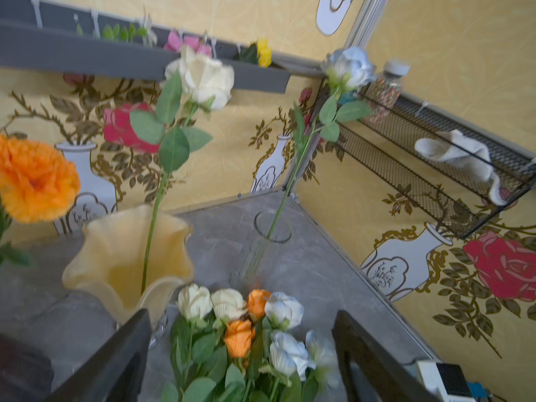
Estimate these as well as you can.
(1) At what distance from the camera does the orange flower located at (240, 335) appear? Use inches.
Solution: The orange flower located at (240, 335) sits about 15.6 inches away.
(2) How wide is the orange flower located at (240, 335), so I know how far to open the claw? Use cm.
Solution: 5.2 centimetres or so.
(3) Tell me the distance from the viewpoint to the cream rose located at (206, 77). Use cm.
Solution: Its depth is about 26.2 centimetres.
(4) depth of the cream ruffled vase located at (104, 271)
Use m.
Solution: Its depth is about 0.291 metres.
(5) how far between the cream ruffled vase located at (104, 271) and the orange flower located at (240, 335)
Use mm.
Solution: About 250 millimetres, straight-line.
